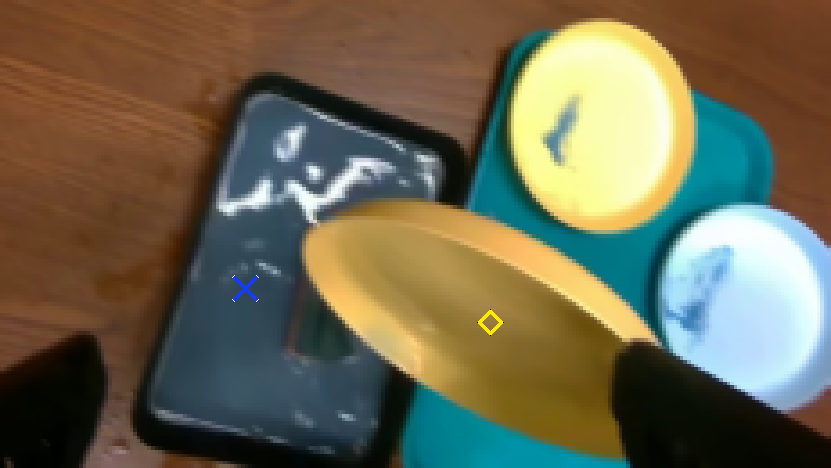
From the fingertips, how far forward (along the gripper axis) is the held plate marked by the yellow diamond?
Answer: 13.7 cm.
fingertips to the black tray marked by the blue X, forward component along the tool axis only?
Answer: 25.1 cm more.
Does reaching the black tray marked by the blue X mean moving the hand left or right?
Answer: From what I can see, left.
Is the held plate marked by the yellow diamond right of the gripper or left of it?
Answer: Right, no doubt.
